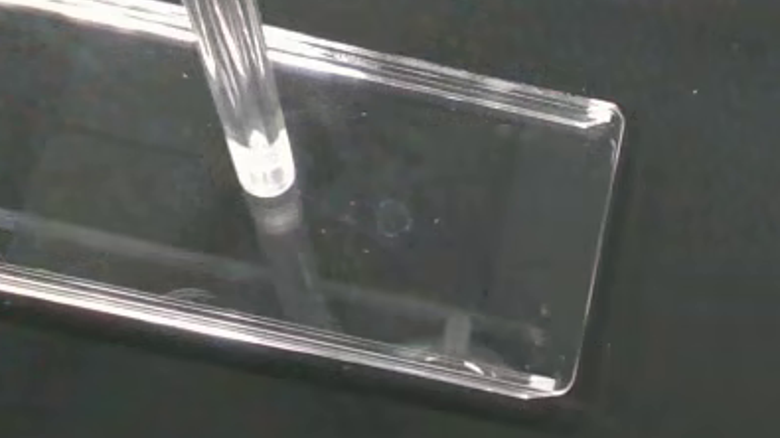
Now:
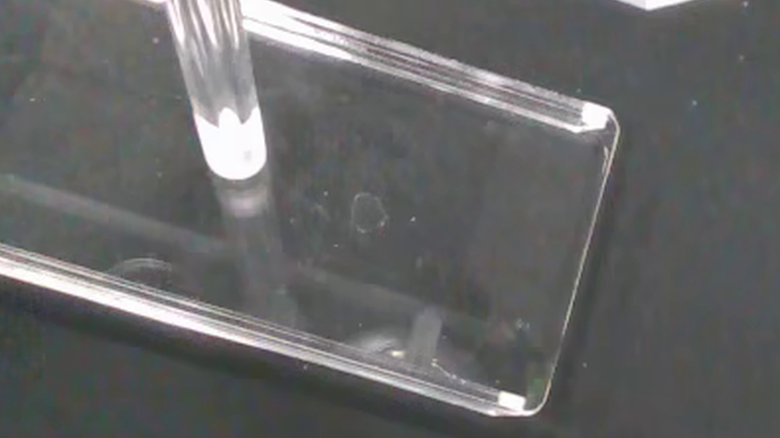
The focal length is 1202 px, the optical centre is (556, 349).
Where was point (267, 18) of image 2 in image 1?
[287, 47]
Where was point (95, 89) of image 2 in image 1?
[132, 126]
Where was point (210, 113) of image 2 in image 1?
[241, 136]
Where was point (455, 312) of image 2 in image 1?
[482, 311]
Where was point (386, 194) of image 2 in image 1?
[408, 200]
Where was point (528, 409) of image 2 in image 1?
[558, 389]
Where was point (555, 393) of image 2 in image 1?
[583, 374]
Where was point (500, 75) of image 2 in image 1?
[508, 81]
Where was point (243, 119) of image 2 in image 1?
[272, 140]
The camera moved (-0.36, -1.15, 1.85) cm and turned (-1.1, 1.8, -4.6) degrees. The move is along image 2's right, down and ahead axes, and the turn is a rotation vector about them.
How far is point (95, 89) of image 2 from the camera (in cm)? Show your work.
Match in image 1: (132, 126)
Lens distortion: small
Corrected for the turn = (132, 126) rotated by (1.1, -1.8, 4.6) degrees = (108, 64)
Shift in y = 64 − 89 = -25 px
Pixels from centre = 64 − 349 = -285 px
Depth = (focal length × move down − pixels from centre × move ahead) ÷ shift = (1202 × (-1.15) − (-285) × 1.85) ÷ (-25) = (-1382.3 − (-527.25)) ÷ (-25) = -855.05 ÷ (-25) = 34.2 cm
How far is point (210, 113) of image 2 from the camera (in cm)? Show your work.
Match in image 1: (241, 136)
Lens distortion: small
Corrected for the turn = (241, 136) rotated by (1.1, -1.8, 4.6) degrees = (218, 84)
Shift in y = 84 − 113 = -29 px
Pixels from centre = 84 − 349 = -265 px
Depth = (focal length × move down − pixels from centre × move ahead) ÷ shift = (1202 × (-1.15) − (-265) × 1.85) ÷ (-29) = (-1382.3 − (-490.25)) ÷ (-29) = -892.05 ÷ (-29) = 30.8 cm
